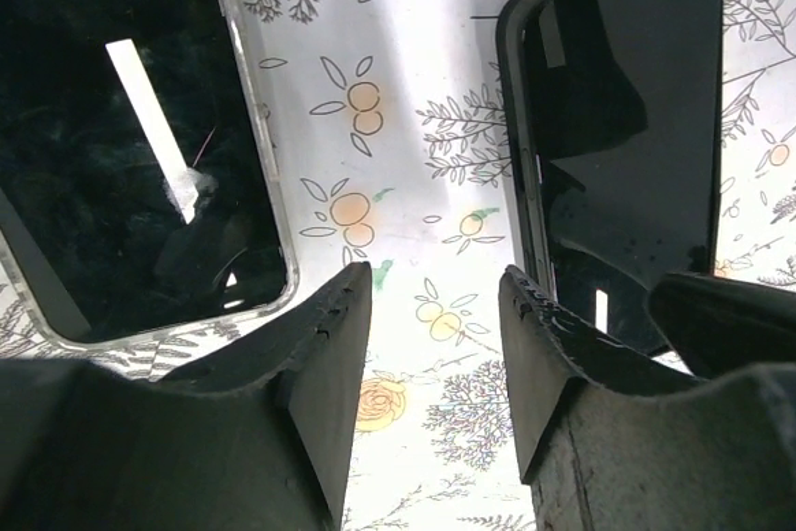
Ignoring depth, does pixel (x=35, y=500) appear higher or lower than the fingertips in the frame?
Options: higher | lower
lower
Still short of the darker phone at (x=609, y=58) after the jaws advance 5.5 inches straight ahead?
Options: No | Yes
No
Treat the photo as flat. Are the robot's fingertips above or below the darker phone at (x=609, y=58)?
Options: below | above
below
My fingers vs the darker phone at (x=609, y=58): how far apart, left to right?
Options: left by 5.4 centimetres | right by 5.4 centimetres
right by 5.4 centimetres
